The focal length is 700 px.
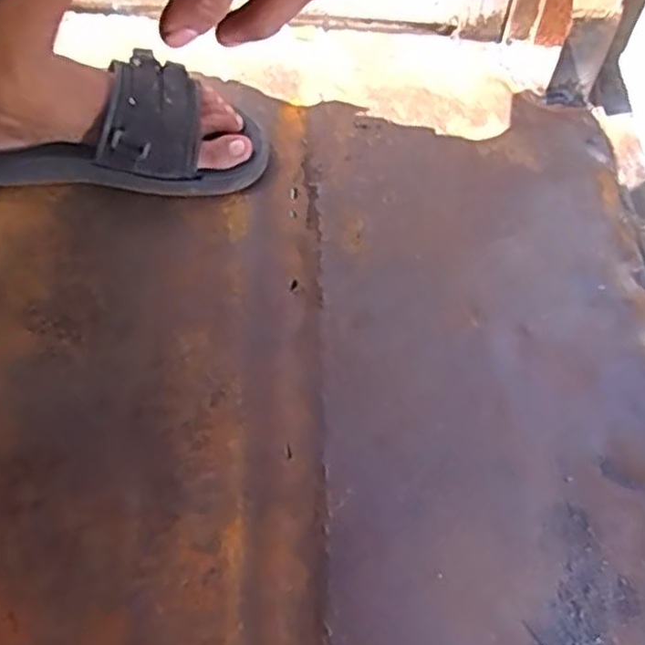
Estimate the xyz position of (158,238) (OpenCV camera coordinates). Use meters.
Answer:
(-0.138, -0.070, 0.607)

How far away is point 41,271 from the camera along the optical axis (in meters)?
0.572

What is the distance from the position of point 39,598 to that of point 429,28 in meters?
0.671

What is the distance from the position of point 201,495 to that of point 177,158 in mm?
293

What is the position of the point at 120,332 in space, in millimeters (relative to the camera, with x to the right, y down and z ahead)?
(-152, 8, 544)

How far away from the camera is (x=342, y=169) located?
0.665m

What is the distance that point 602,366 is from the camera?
1.793ft

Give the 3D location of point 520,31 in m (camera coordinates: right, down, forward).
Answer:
(0.221, -0.323, 0.781)

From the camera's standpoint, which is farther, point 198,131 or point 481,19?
point 481,19

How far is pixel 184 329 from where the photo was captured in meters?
0.549

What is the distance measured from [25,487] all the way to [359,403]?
0.773 feet

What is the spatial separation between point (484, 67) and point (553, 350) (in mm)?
365

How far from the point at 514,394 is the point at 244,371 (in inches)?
8.11

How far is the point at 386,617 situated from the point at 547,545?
124 mm

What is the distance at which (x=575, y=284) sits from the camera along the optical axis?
1.935 ft

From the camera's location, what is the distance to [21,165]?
62.0cm

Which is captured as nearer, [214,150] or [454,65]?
[214,150]

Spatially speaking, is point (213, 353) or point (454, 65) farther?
point (454, 65)

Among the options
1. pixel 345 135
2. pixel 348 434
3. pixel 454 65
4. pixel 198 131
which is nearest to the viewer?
pixel 348 434

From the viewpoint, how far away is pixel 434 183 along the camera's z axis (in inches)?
25.88

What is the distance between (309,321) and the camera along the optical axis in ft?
1.842

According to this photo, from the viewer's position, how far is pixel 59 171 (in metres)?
0.621

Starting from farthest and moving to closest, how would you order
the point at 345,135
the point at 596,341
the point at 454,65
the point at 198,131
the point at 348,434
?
the point at 454,65 → the point at 345,135 → the point at 198,131 → the point at 596,341 → the point at 348,434
